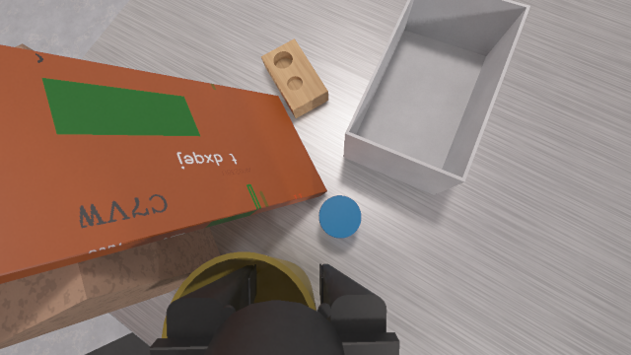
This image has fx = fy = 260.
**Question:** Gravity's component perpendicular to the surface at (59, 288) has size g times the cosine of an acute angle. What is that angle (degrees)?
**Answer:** 0°.

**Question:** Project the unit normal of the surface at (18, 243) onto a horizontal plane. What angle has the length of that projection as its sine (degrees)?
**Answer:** 52°.

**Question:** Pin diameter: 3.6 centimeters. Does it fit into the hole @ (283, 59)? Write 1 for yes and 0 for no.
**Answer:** 0

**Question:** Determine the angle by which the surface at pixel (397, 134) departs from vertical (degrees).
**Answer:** 90°.

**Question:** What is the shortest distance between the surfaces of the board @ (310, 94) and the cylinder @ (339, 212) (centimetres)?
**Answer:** 8.6 centimeters.

